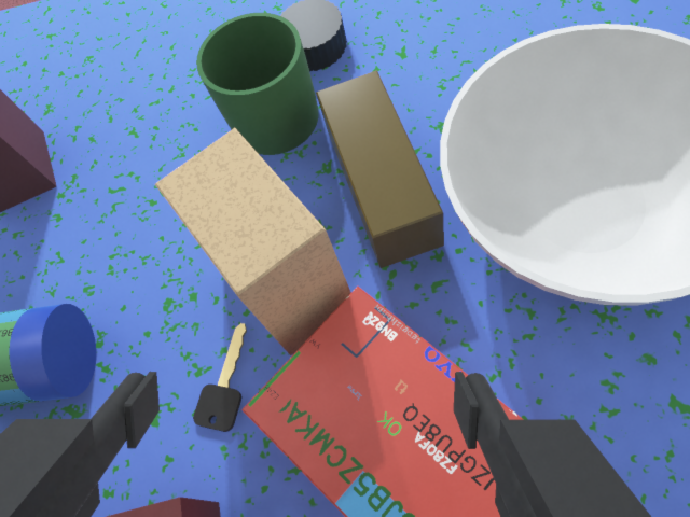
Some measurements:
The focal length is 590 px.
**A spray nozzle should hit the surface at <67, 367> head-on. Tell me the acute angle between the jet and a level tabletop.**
0°.

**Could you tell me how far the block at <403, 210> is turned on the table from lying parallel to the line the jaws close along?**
72°.

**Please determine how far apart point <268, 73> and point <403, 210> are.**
14 cm.

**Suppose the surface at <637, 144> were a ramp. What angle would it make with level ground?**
38°.

